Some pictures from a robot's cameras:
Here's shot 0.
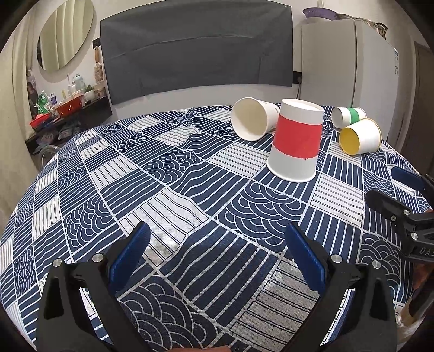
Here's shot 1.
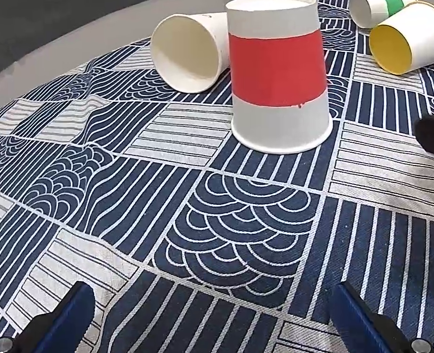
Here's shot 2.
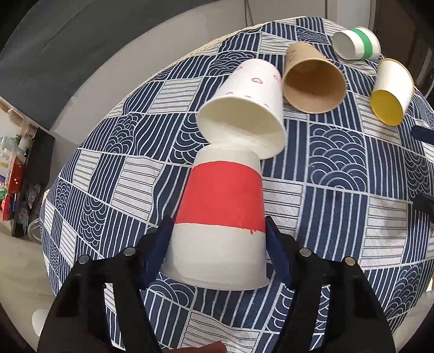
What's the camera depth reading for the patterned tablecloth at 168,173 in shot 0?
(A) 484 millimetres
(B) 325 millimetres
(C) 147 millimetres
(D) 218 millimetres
(D) 218 millimetres

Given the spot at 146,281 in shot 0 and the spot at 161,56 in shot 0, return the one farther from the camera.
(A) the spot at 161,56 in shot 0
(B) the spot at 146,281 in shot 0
(A) the spot at 161,56 in shot 0

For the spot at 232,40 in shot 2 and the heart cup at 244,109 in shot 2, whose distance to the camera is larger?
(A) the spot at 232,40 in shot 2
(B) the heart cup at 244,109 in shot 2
(A) the spot at 232,40 in shot 2

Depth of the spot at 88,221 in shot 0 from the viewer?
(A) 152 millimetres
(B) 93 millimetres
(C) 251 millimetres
(A) 152 millimetres

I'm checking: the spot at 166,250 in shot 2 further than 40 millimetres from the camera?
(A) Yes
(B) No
(A) Yes

